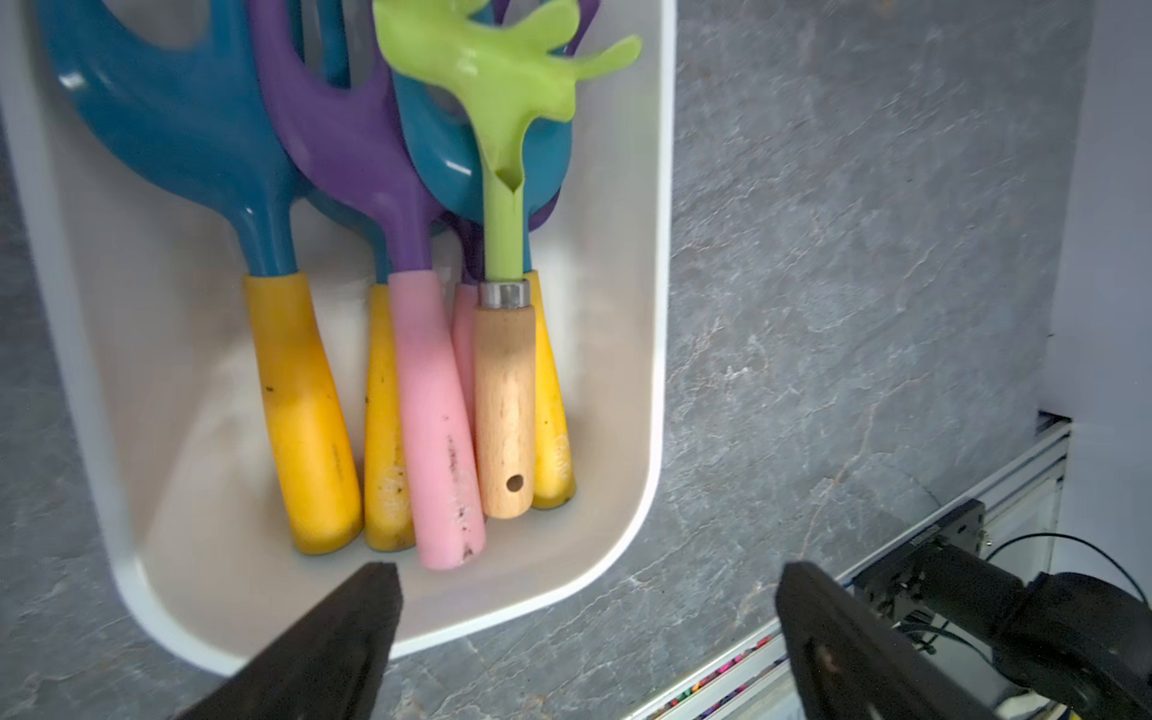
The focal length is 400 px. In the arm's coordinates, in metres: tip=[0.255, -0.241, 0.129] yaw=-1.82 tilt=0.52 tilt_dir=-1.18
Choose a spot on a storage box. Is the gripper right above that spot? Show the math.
Storage box: pixel (656, 312)
Where the gripper would land: (506, 466)
Error right in the picture ≈ 0.055 m
Error up in the picture ≈ 0.054 m
Picture right, in the arm's axes = (cos(yaw), sin(yaw)) = (cos(-1.82), sin(-1.82)) = (-0.247, -0.969)
Picture up, in the arm's axes = (-sin(yaw), cos(yaw)) = (0.969, -0.247)
Move = error right * picture right + error up * picture up = 0.055 * (-0.247, -0.969) + 0.054 * (0.969, -0.247) = (0.039, -0.067) m
New position = tip + move = (0.255, -0.241) + (0.039, -0.067) = (0.294, -0.308) m
Length of the move = sqrt(0.039^2 + (-0.067)^2) = 0.078 m
Lined up (within 0.02 m)? 0.078 >= 0.02, so no
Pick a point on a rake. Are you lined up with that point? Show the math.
Rake: pixel (503, 81)
Where the gripper would land: (506, 466)
Error right in the picture ≈ -0.003 m
Error up in the picture ≈ 0.118 m
Picture right, in the arm's axes = (cos(yaw), sin(yaw)) = (cos(-1.82), sin(-1.82)) = (-0.247, -0.969)
Picture up, in the arm's axes = (-sin(yaw), cos(yaw)) = (0.969, -0.247)
Move = error right * picture right + error up * picture up = -0.003 * (-0.247, -0.969) + 0.118 * (0.969, -0.247) = (0.115, -0.026) m
New position = tip + move = (0.255, -0.241) + (0.115, -0.026) = (0.370, -0.267) m
Length of the move = sqrt(0.115^2 + (-0.026)^2) = 0.118 m
Lined up (within 0.02 m)? 0.118 >= 0.02, so no
